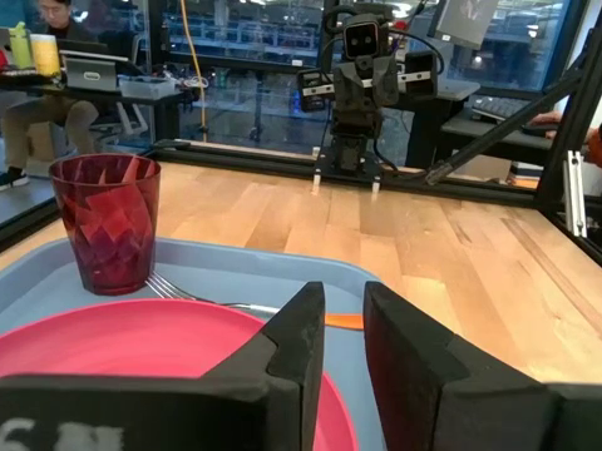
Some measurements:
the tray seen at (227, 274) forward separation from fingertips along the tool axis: 282 mm
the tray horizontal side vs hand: left
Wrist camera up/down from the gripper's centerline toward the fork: down
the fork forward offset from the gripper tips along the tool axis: 220 mm
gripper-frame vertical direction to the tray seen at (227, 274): down
